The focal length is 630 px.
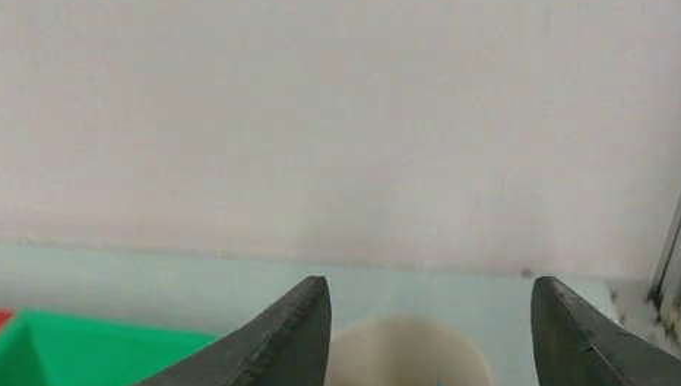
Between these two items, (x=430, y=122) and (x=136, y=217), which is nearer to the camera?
(x=430, y=122)

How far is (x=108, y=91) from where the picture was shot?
53.4 cm

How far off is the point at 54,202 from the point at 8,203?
43mm

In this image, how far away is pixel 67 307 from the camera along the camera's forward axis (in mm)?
519

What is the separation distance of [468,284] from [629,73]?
216 mm

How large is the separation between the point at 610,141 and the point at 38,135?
18.65 inches

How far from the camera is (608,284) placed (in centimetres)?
54.9

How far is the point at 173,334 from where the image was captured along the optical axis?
1.203 feet

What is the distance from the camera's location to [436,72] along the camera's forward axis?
1.604ft

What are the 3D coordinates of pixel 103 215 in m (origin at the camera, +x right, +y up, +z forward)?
(-0.207, -0.021, 0.592)

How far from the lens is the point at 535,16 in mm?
458

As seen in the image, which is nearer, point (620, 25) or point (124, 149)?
point (620, 25)

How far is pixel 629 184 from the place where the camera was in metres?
0.512

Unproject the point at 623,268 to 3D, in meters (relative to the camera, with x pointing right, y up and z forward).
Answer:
(0.262, -0.070, 0.551)

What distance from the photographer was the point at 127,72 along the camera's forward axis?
1.717 feet

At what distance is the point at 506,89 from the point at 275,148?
0.195 meters

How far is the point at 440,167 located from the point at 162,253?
25.9 cm

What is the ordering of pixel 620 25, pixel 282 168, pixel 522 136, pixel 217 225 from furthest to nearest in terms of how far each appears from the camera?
pixel 217 225 → pixel 282 168 → pixel 522 136 → pixel 620 25

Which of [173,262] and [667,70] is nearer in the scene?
[667,70]

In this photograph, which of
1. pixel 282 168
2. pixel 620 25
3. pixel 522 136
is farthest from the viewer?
pixel 282 168

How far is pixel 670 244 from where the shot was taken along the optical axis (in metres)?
0.527

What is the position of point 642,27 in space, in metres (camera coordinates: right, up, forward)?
(0.227, 0.126, 0.450)

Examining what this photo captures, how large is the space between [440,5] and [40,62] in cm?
31.5
